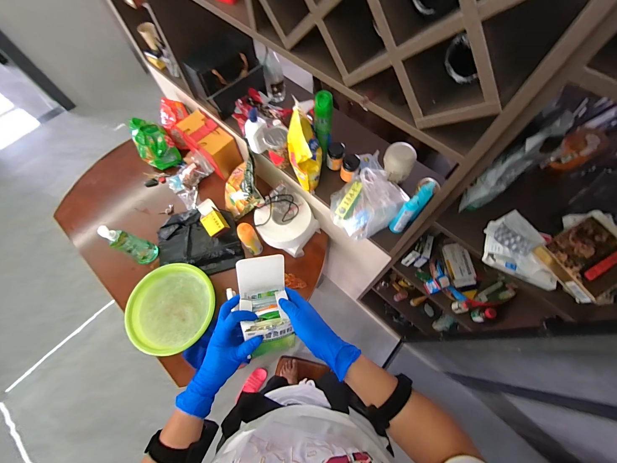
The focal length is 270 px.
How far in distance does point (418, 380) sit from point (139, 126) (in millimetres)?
1994

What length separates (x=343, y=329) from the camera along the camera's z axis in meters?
1.903

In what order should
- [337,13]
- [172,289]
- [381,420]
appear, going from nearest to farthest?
[381,420]
[337,13]
[172,289]

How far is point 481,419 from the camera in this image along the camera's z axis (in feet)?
4.726

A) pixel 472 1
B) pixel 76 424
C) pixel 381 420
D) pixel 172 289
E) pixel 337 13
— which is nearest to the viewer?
pixel 472 1

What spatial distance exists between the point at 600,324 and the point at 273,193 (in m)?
0.969

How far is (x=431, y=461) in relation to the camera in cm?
36.6

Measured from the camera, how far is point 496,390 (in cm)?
144.3

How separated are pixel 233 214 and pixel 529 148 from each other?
1.036m

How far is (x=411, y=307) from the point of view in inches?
52.48

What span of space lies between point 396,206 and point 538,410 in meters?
1.444

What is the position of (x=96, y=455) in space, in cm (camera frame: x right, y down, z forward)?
(-122.2, 129.0, 152.9)

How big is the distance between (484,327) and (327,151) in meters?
0.804

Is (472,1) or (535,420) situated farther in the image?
(535,420)

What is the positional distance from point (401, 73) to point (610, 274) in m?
0.539

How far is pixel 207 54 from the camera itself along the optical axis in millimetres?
994

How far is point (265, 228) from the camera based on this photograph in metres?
1.085

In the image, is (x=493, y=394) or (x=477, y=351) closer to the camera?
(x=477, y=351)

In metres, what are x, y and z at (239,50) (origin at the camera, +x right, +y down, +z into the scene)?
(-0.277, -0.729, 1.069)

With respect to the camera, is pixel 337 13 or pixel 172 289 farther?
pixel 172 289

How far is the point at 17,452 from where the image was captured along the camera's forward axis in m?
1.558

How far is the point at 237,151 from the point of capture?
48.58 inches

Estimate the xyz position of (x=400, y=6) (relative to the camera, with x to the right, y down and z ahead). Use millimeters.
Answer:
(142, -347, 408)
